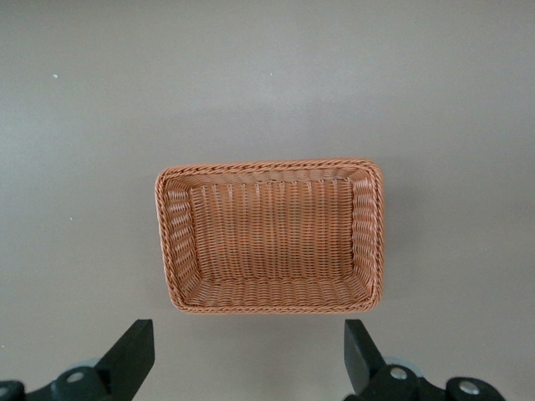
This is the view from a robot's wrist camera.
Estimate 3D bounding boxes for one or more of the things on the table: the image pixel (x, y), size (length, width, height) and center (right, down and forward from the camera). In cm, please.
1. brown wicker basket: [293, 236]; [33.7, 24.0, 5.7]; [0.4, 5.7, 52.3] cm

